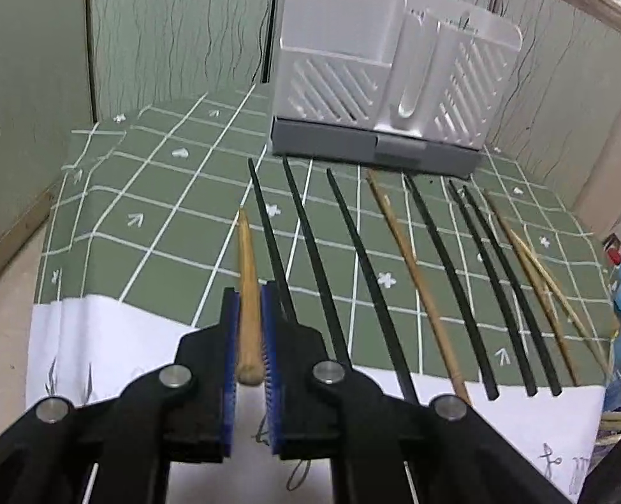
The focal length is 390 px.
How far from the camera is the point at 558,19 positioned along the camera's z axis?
0.60m

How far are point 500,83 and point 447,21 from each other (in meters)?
0.09

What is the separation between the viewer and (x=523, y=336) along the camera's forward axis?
273mm

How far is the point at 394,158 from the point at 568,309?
23.1 cm

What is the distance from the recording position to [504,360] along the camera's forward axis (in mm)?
255

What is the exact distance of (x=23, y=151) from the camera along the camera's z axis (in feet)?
2.11

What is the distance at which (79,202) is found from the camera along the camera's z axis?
0.29 metres

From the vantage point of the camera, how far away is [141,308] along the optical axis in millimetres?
223

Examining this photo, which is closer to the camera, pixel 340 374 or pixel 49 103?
pixel 340 374

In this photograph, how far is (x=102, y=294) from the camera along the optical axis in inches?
8.75

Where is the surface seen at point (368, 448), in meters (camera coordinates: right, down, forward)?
(0.011, 0.033, 0.060)

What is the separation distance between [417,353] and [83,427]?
0.721 feet

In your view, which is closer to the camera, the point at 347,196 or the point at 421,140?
the point at 347,196

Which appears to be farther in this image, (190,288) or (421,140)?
(421,140)

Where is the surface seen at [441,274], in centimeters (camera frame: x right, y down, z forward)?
(10.5, 2.0, 30.1)

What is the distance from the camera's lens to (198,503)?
15.5 cm

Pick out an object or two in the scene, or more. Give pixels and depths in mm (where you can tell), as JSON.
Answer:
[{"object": "green checked cloth", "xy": [169, 188], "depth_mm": 307}, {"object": "white slotted utensil holder", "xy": [386, 61], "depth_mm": 324}, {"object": "thick wooden chopstick", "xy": [249, 292]}]

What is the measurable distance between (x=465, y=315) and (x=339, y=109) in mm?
215
